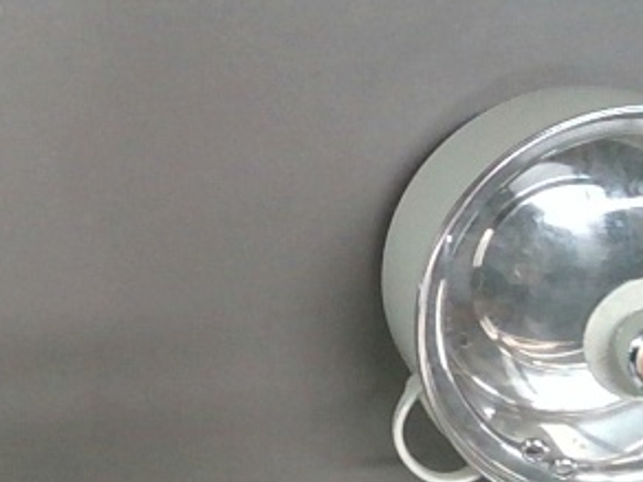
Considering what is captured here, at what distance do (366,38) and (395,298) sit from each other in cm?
17.7

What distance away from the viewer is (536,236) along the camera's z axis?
1.881ft

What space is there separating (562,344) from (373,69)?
0.223 metres

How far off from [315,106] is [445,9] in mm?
107

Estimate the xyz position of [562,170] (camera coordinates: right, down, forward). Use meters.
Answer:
(0.148, -0.044, 0.560)

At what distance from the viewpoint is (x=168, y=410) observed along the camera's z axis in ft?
2.085

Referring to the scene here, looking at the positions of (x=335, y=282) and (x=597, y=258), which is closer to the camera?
(x=597, y=258)

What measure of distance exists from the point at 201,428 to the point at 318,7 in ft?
1.042

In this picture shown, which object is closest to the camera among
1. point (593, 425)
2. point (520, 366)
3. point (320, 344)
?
point (593, 425)

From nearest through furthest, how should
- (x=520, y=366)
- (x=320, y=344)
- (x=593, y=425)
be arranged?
1. (x=593, y=425)
2. (x=520, y=366)
3. (x=320, y=344)

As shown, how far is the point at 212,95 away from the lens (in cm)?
58.9

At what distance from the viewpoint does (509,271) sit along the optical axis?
1.907 ft

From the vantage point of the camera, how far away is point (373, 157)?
0.609 meters

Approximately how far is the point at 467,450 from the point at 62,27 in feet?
1.241

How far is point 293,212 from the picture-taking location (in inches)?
24.11

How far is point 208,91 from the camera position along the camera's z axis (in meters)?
0.589

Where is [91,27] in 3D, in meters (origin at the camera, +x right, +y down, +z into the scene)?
(-0.157, -0.146, 0.571)

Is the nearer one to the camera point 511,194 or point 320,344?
point 511,194

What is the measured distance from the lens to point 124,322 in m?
0.618

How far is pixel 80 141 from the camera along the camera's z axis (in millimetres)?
587

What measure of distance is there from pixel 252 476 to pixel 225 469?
0.069ft

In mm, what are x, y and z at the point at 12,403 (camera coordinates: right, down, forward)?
(-236, 125, 623)

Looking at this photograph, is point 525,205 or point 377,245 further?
point 377,245
